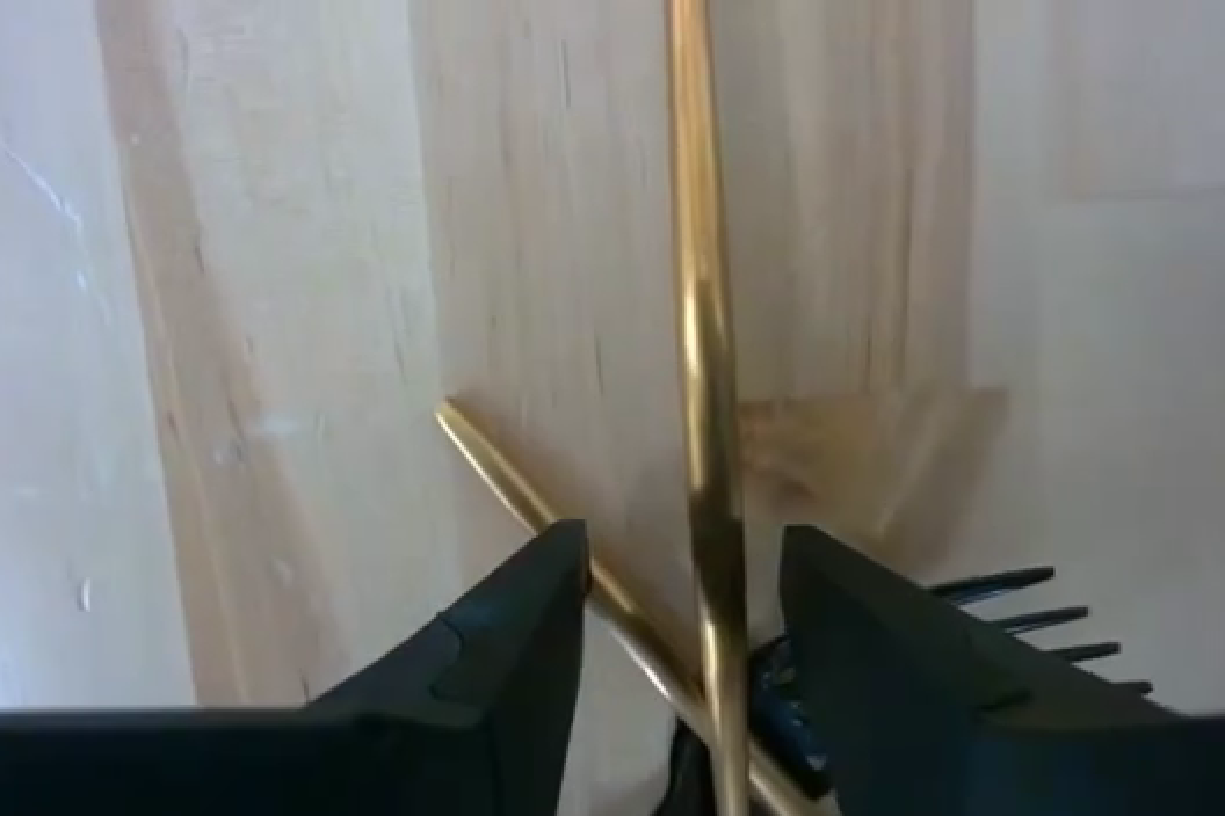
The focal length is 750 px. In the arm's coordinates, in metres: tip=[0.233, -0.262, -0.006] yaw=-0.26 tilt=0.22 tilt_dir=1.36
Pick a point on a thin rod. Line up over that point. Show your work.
Thin rod: pixel (657, 652)
Going straight down, the gripper lands at: (684, 555)
Gap right in the image ≈ -0.004 m
Gap up in the image ≈ -0.013 m
Image right, in the arm's axes = (cos(yaw), sin(yaw)) = (cos(-0.26), sin(-0.26)) = (0.966, -0.257)
Image up, in the arm's axes = (-sin(yaw), cos(yaw)) = (0.257, 0.966)
Move = gap right × image right + gap up × image up = -0.004 × (0.966, -0.257) + (-0.013) × (0.257, 0.966) = (-0.007, -0.012) m
Goal = tip + move = (0.233, -0.262) + (-0.007, -0.012) = (0.226, -0.274) m
Distance to move = √((-0.007)² + (-0.012)²) = 0.014 m
Already lined up (within 0.02 m)? 0.014 < 0.02, so yes
